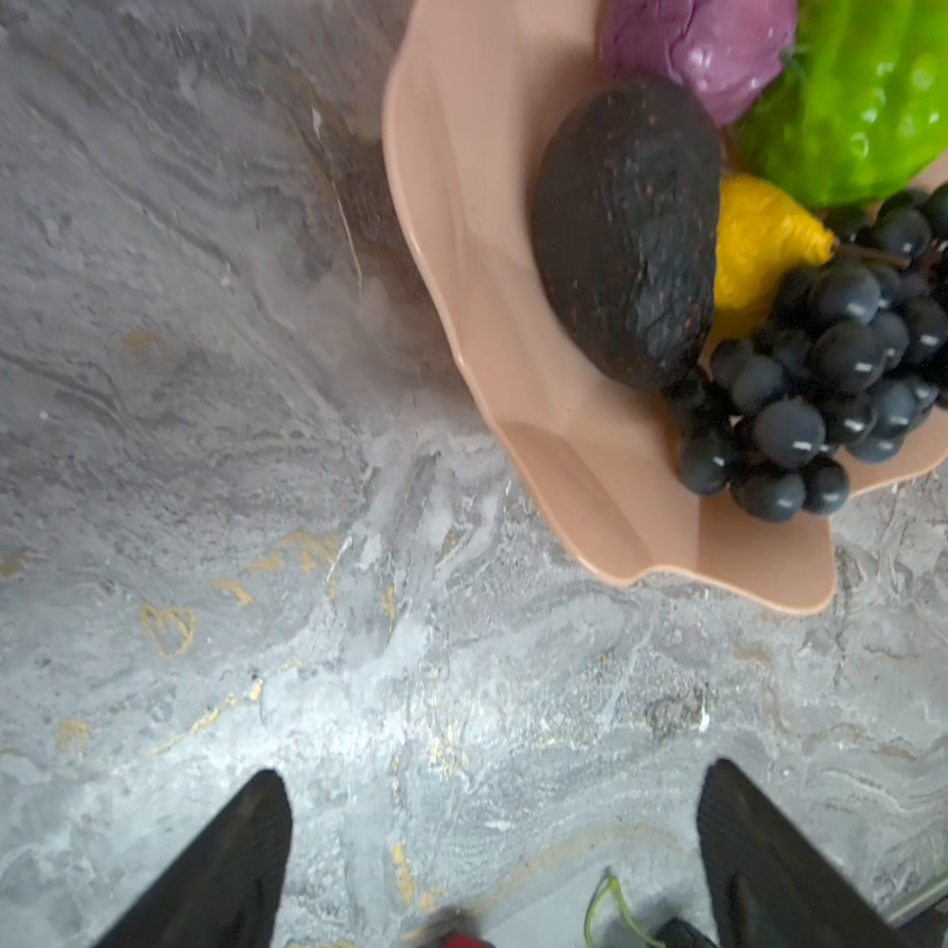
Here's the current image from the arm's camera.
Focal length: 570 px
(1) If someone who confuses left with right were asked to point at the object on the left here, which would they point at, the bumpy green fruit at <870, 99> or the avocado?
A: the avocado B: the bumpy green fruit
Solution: B
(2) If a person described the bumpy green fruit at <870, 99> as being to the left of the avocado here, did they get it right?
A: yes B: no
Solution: B
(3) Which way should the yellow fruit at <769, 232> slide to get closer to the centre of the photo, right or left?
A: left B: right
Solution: A
